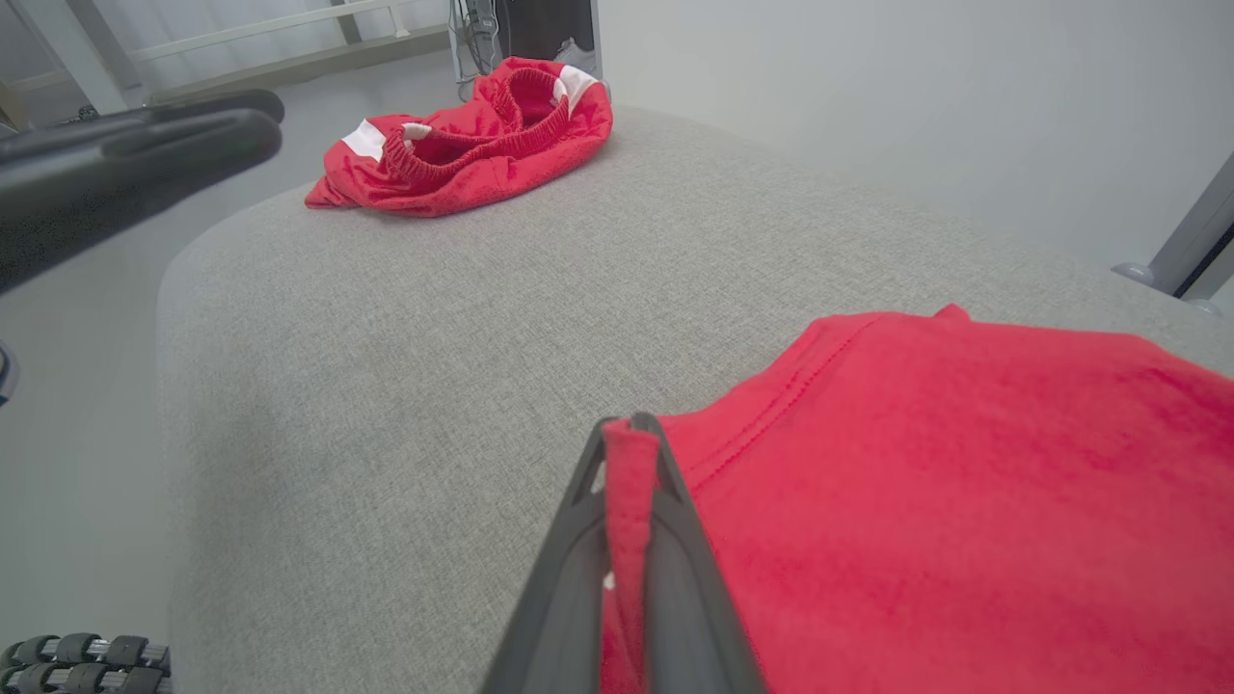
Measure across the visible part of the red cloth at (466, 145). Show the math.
Physical size ≈ 23.7 cm
Endpoints: (327, 207), (604, 86)
Apparent size = √((604 - 327)² + (207 - 86)²) = 302 px
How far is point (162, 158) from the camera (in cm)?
12.8
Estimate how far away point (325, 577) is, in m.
0.163
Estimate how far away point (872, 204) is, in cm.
31.0
